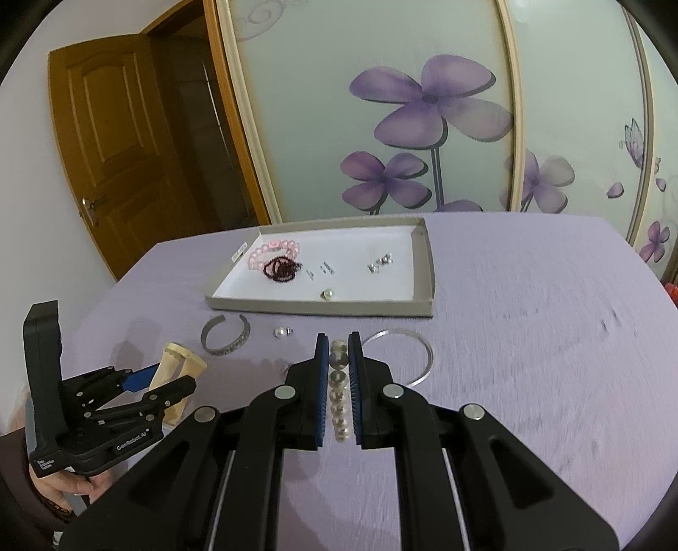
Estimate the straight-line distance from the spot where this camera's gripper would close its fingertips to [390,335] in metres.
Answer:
0.142

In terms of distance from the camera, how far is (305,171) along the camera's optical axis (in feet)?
2.548

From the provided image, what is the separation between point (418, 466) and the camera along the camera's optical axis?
0.047 meters

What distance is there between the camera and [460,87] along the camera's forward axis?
20.73 inches

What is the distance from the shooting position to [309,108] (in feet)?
2.117

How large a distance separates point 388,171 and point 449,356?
643 mm

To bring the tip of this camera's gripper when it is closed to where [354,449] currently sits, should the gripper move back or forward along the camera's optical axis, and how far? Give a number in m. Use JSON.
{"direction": "forward", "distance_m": 0.043}

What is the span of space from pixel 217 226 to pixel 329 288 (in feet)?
6.552

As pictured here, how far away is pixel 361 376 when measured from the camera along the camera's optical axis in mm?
87

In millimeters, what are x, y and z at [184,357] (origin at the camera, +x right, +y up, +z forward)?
(-137, -74, 196)

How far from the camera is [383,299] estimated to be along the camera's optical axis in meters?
0.302

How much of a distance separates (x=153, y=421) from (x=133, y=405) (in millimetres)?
26

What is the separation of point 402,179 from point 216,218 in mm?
1770

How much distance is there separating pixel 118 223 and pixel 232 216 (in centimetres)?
130.0

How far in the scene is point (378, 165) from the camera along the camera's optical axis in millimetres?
729

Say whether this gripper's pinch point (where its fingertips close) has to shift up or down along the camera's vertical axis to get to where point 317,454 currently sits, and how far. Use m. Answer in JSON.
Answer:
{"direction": "down", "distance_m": 0.107}

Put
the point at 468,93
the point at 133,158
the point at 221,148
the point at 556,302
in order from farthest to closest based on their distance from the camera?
the point at 221,148 → the point at 133,158 → the point at 468,93 → the point at 556,302

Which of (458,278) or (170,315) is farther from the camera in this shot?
(170,315)

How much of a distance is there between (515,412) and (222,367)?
29.6 centimetres

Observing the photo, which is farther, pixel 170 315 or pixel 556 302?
pixel 170 315

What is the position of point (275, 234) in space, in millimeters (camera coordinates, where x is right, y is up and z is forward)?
(-115, 74, 464)

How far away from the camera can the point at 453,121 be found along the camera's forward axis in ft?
1.954

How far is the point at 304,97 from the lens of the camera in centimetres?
62.5

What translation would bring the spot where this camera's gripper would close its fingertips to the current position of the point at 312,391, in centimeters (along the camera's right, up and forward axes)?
(-1.0, -0.2, -4.9)

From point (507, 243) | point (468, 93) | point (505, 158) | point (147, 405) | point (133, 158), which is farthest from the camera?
point (133, 158)

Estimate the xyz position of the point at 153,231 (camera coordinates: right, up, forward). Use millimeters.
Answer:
(-1130, 270, 1293)

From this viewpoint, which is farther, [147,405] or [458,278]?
[458,278]
